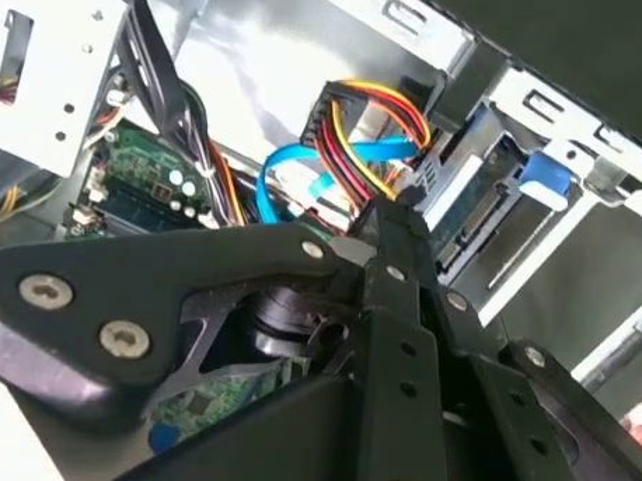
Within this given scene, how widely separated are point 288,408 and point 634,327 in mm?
163

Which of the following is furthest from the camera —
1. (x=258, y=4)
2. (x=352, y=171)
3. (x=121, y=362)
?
(x=258, y=4)

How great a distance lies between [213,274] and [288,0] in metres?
0.253

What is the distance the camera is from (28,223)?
14.51 inches

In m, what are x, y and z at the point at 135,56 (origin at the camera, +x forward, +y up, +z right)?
(0.215, 0.069, -0.069)

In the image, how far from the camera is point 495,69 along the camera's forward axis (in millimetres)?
151

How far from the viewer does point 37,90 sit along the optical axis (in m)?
0.172

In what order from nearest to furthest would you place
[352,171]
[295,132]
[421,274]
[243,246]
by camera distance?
1. [243,246]
2. [421,274]
3. [352,171]
4. [295,132]

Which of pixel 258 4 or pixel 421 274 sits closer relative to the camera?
pixel 421 274

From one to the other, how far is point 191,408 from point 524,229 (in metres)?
0.333

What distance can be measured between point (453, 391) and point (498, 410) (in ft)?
0.059

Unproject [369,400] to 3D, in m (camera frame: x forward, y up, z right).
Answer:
(0.075, -0.022, 0.007)

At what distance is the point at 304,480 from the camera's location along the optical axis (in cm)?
6.7

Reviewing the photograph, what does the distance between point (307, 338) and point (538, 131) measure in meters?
0.098

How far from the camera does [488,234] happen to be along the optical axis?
0.194m

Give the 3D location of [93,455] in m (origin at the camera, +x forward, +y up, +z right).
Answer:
(0.065, -0.025, -0.027)

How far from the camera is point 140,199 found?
34.4cm

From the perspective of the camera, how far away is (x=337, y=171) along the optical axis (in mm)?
174

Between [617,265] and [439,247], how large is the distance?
93 millimetres

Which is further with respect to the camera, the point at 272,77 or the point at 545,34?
the point at 272,77

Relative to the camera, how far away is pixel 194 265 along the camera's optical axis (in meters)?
0.091

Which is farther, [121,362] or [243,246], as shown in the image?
[243,246]

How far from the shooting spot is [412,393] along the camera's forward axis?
3.21 inches
